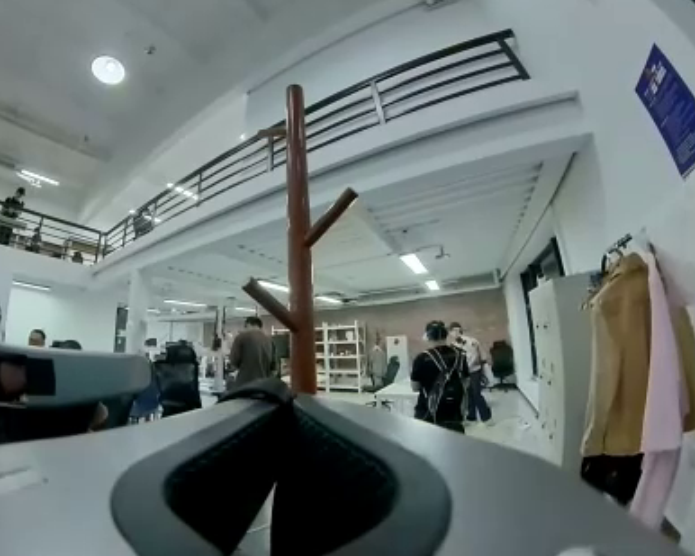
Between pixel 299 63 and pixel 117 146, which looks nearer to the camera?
pixel 299 63

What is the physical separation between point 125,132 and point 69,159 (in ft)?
7.102

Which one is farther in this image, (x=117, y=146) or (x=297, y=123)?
(x=117, y=146)

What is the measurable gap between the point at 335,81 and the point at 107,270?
531.0cm

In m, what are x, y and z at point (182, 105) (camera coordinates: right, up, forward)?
(-2.824, 3.095, 3.730)

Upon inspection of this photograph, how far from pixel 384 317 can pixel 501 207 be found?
4.210 m

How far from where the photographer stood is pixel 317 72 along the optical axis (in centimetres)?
286.1

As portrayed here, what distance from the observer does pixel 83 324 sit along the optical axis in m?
4.749

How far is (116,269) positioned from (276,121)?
389.9 cm

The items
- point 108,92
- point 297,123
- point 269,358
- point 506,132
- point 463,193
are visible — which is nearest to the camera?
point 297,123

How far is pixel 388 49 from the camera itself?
8.113 feet

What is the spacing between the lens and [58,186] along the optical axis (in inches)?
195.90

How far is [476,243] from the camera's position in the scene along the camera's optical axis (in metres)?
4.245

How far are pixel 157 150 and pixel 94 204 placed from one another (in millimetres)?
3910

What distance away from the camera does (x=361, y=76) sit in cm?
254.0

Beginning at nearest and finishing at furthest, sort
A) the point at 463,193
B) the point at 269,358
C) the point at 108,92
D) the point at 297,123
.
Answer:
the point at 297,123
the point at 269,358
the point at 463,193
the point at 108,92

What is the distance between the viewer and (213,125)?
3932mm

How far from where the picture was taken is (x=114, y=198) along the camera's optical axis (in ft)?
17.155

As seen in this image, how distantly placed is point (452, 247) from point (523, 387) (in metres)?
3.630

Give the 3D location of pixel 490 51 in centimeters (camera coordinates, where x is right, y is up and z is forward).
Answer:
(138.3, 201.0, 193.4)

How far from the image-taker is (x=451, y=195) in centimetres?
275.4

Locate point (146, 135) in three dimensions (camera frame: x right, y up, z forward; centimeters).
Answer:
(-402.3, 294.4, 421.2)

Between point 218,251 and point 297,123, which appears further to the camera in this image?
point 218,251
